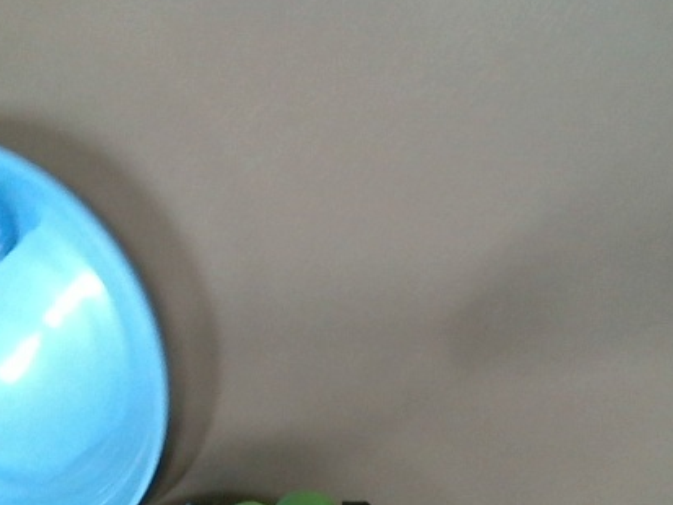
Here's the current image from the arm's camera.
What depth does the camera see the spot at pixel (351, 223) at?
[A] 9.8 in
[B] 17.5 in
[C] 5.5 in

[A] 9.8 in

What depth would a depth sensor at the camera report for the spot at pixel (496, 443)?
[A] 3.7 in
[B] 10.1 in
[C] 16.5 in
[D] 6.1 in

[B] 10.1 in

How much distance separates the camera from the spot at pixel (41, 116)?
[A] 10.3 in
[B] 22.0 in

[A] 10.3 in

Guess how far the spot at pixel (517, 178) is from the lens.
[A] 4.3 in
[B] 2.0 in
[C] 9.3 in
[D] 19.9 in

[C] 9.3 in

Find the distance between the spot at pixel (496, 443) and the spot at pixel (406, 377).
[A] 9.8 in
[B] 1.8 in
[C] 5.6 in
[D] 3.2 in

[B] 1.8 in

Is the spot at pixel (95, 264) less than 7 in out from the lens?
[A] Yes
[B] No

[B] No

